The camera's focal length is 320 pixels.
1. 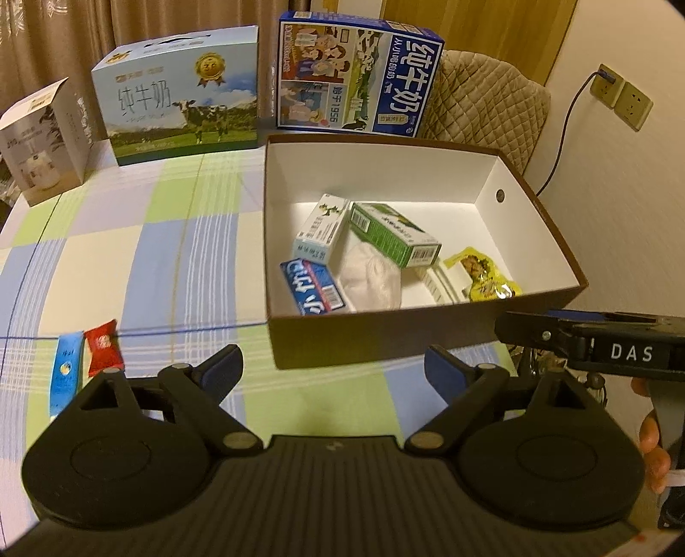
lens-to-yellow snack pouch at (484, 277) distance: 15.3 in
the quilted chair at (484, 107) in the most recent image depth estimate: 23.8 in
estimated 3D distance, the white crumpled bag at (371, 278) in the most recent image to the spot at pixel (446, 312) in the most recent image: 3.5 in
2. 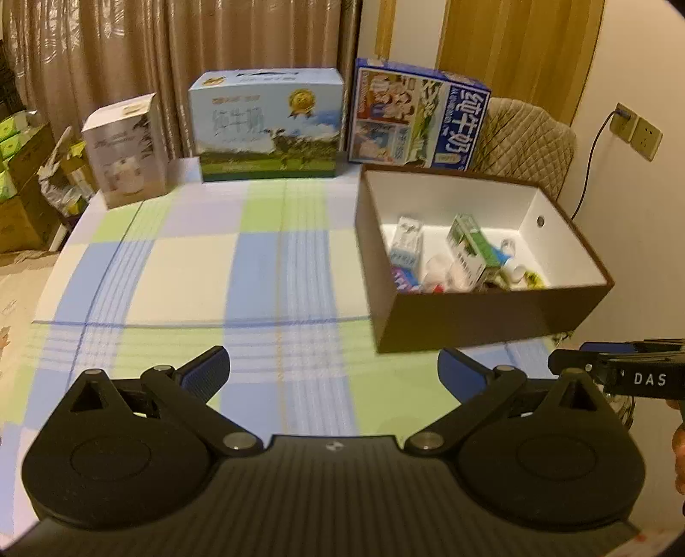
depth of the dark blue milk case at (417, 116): 22.9 in
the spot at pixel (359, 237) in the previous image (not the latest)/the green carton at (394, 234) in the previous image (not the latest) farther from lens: the spot at pixel (359, 237) in the previous image (not the latest)
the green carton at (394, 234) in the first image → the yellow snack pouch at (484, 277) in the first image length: 5.8 in
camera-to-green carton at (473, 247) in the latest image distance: 17.2 in
